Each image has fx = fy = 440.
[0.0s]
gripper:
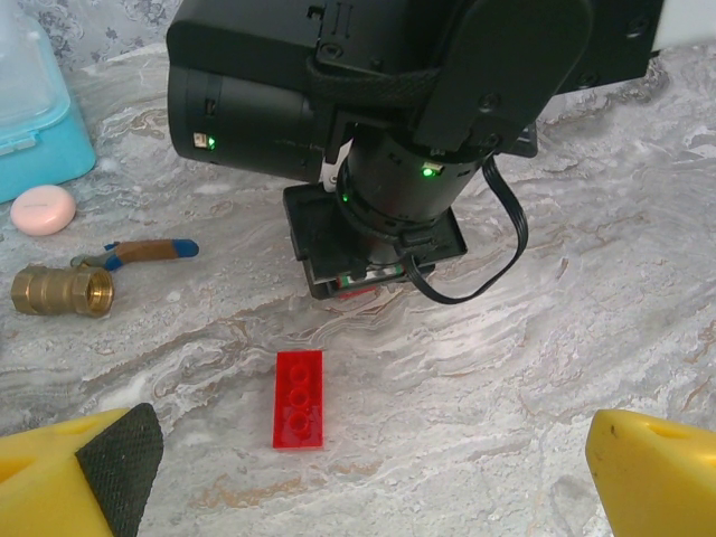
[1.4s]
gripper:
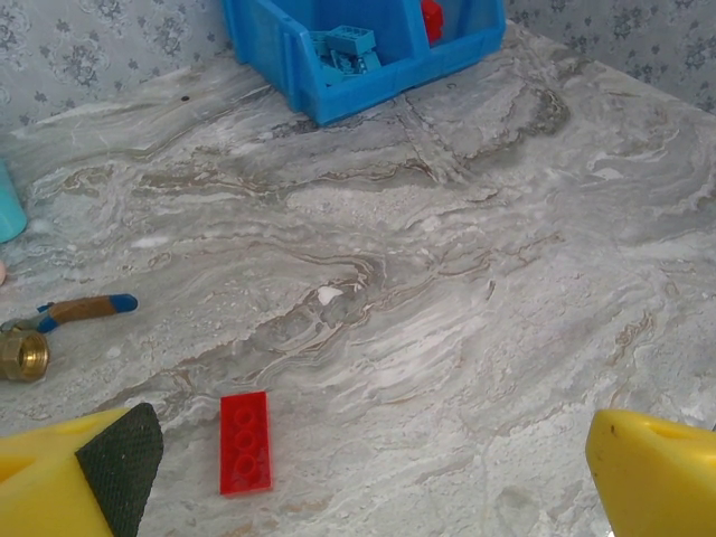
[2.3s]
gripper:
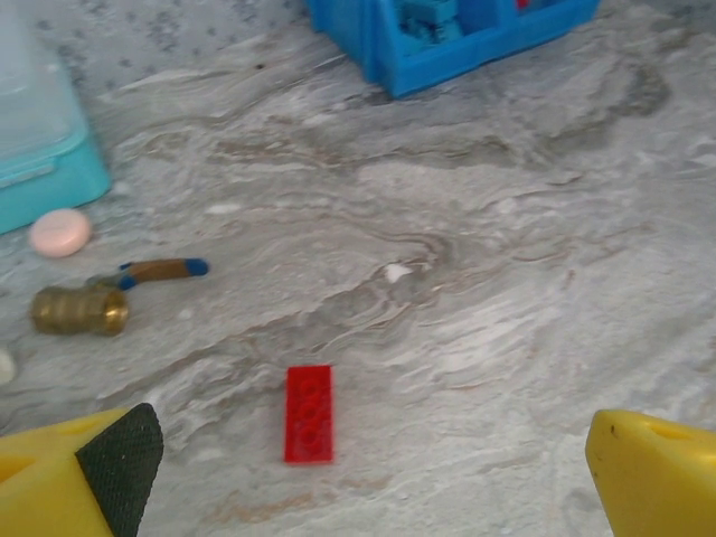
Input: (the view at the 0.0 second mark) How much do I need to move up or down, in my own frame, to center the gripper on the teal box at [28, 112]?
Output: 3.5 cm up.
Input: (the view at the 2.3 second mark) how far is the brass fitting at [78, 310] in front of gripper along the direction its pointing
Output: About 21.0 cm.
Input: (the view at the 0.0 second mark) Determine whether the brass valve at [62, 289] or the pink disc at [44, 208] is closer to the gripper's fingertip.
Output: The brass valve.
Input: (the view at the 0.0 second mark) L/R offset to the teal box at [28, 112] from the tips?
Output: 27.5 cm to the left.
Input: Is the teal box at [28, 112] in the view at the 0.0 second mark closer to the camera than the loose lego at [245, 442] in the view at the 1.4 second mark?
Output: No.
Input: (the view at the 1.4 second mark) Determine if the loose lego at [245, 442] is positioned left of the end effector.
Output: Yes.
